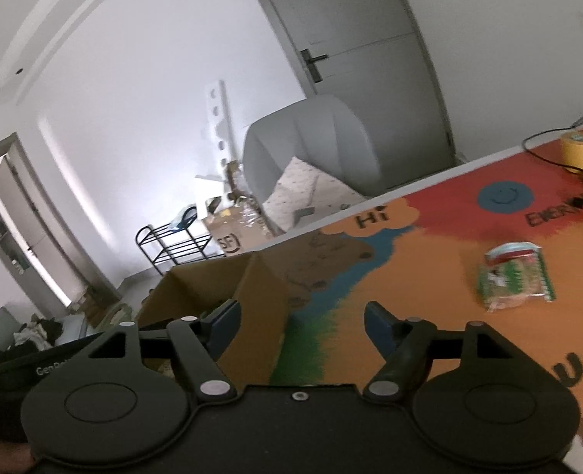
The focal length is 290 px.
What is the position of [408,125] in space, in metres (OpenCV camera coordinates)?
(0.785, -0.753, 1.736)

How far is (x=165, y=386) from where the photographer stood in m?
0.054

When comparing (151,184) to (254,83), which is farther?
(151,184)

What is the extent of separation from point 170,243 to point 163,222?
0.213m

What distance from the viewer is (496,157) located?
43.2cm

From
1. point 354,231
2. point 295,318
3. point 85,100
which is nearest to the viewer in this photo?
point 295,318

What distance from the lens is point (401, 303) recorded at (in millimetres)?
298

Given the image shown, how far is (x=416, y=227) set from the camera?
1.275 ft

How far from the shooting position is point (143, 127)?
180.1cm

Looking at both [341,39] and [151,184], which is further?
[151,184]

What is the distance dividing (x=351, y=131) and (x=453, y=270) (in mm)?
753

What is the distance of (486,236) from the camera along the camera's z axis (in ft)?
1.004

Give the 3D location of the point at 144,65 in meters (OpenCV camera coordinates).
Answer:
(-1.041, -1.196, 1.564)

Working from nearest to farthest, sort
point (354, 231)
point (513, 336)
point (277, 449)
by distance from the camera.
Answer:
point (277, 449) → point (513, 336) → point (354, 231)

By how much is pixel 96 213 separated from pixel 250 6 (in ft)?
6.993

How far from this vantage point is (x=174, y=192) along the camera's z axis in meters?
2.061

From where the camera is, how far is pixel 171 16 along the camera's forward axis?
1390 millimetres

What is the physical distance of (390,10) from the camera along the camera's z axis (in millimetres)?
1320

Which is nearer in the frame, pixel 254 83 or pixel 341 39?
pixel 341 39

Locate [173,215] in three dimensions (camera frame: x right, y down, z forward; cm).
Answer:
(-94.8, -16.8, 217.3)

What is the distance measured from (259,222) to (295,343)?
152.5 centimetres

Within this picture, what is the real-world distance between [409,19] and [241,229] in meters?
1.787

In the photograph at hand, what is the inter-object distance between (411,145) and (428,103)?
1.076 ft
